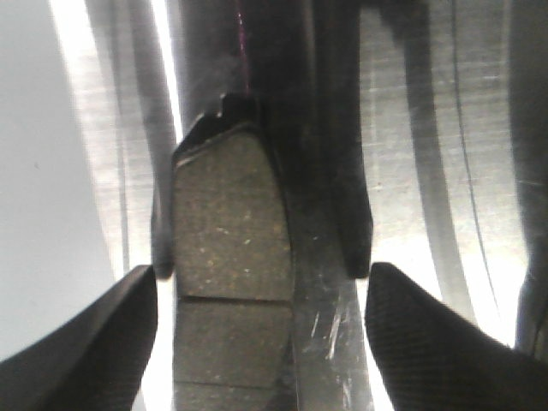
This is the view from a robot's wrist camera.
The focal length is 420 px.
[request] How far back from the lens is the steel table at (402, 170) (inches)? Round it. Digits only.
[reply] 5
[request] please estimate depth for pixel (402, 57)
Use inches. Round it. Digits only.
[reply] 4
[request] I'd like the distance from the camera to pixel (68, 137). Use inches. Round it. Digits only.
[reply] 5
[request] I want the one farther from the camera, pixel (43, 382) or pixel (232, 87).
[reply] pixel (232, 87)
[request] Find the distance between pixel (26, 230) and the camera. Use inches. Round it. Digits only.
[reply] 6
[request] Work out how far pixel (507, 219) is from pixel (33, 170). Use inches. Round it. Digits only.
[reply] 6
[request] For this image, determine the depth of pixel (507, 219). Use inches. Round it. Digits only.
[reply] 5
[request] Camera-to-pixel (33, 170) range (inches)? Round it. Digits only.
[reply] 5
